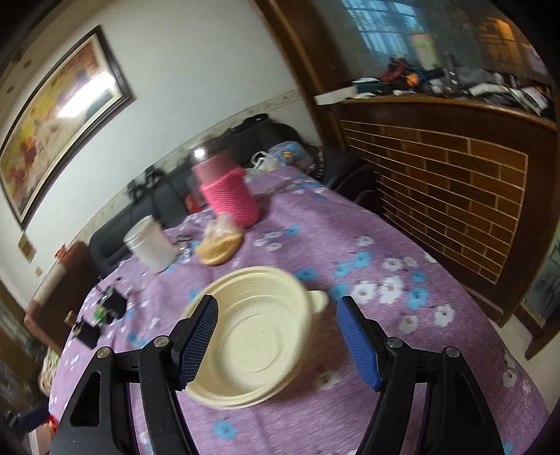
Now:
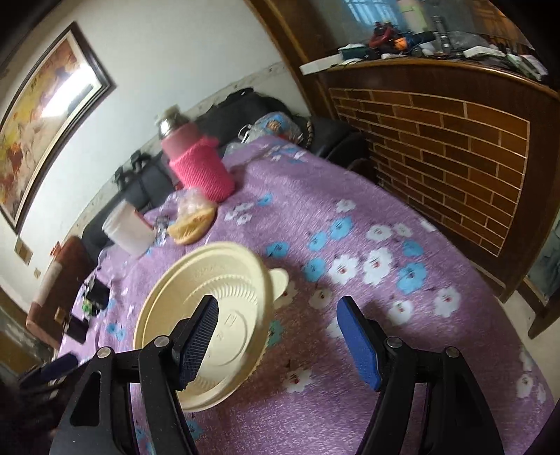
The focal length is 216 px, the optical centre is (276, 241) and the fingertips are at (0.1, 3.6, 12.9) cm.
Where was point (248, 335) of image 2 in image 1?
[285, 346]
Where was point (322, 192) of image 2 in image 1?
[346, 228]
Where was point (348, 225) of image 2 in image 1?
[368, 257]
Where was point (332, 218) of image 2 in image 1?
[355, 251]
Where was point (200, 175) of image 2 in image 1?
[230, 203]
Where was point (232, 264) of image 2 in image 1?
[269, 286]
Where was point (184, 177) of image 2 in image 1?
[215, 202]
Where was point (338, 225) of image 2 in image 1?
[360, 257]
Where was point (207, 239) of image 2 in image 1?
[237, 261]
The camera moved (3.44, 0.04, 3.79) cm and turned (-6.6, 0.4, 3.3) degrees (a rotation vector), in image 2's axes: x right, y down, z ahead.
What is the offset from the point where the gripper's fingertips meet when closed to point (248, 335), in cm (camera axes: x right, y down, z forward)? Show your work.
In image 1: (285, 346)
Lens distortion: too large to triangulate
Depth by eye ≈ 16.8 cm
Right of the camera ≈ -2.4 cm
Down from the camera ≈ 7.9 cm
Offset = (right, down, depth) − fingertips = (-2.4, 7.9, 16.8) − (0.1, 3.6, 12.9) = (-2.5, 4.3, 3.9) cm
Between the fingers? no
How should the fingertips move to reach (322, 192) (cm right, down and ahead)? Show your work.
In image 1: (346, 228)
Lens distortion: too large to triangulate
Depth by eye ≈ 22.4 cm
Right of the camera ≈ 4.9 cm
Down from the camera ≈ -5.3 cm
Offset = (right, down, depth) − fingertips = (4.9, -5.3, 22.4) − (0.1, 3.6, 12.9) = (4.8, -8.9, 9.5) cm
Between the fingers? no
